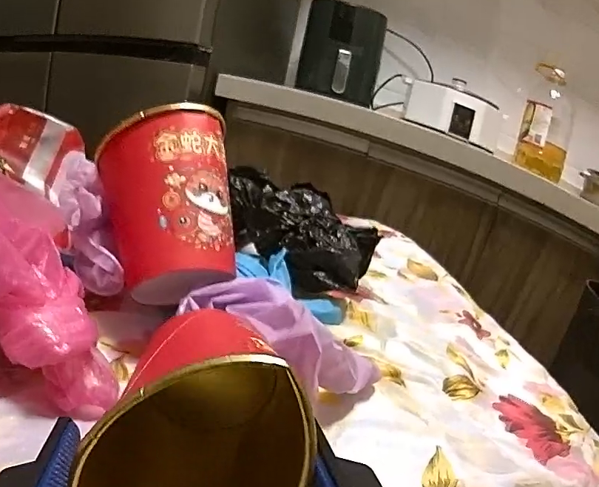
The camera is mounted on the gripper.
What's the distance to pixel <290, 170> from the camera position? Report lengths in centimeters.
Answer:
96.1 centimeters
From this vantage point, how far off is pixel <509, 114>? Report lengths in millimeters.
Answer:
1318 millimeters
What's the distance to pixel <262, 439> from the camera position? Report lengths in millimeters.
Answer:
123 millimeters
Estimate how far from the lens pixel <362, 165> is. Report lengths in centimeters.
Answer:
92.5 centimeters
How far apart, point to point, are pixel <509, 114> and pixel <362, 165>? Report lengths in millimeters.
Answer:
741 millimeters
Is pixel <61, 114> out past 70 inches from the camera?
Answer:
no
